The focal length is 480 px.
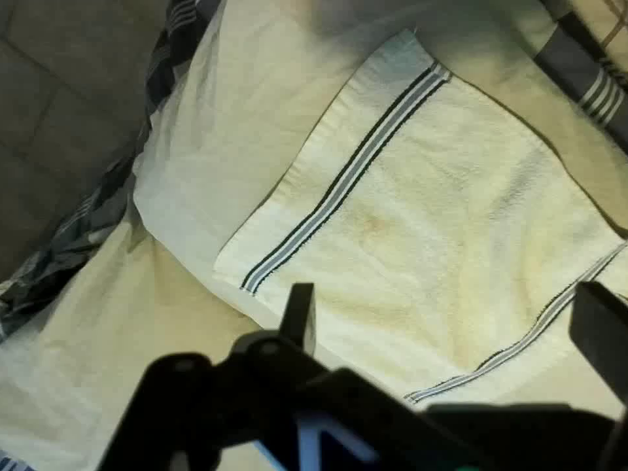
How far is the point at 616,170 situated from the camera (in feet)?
1.187

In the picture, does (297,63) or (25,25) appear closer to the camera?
(297,63)

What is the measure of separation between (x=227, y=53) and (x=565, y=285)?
0.336 meters

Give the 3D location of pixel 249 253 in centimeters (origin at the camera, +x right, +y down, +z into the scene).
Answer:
(-6.1, 1.7, 46.6)

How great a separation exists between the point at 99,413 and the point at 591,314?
646 millimetres

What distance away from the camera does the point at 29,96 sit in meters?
1.496

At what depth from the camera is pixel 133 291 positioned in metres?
0.583

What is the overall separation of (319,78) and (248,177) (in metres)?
0.107

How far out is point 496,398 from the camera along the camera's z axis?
0.496 m

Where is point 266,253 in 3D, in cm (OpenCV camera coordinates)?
(-4.4, 1.7, 45.7)

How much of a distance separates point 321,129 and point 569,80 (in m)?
0.188

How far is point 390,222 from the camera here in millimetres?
399

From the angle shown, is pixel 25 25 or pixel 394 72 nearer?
pixel 394 72

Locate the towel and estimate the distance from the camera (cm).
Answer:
(432,190), 37.7 cm

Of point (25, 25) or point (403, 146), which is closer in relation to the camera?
point (403, 146)

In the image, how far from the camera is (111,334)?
1.944 ft

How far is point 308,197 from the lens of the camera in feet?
1.328

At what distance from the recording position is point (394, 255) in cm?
41.7
